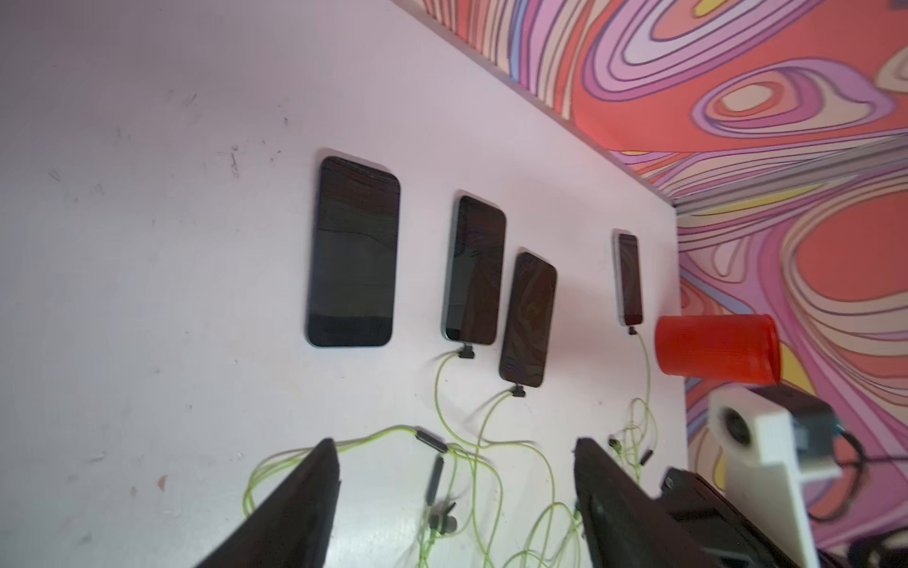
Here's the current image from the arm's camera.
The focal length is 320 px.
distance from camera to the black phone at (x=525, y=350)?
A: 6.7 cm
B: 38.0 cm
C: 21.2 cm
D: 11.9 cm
B
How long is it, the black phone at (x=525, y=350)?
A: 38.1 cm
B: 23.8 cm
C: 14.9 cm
C
